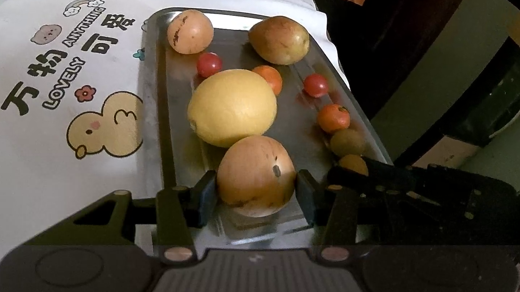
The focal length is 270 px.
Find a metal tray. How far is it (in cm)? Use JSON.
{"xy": [168, 85], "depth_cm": 22.5}
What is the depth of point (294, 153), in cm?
22.1
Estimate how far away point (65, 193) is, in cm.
13.4
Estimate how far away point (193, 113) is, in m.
0.175
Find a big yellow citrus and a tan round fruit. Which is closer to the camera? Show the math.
Big yellow citrus: at (233, 109), depth: about 16.6 cm
Tan round fruit: at (256, 175), depth: about 13.4 cm
Compare the depths: 13.4 < 16.6
Answer: tan round fruit
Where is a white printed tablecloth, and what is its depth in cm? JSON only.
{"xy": [56, 64], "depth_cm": 19.6}
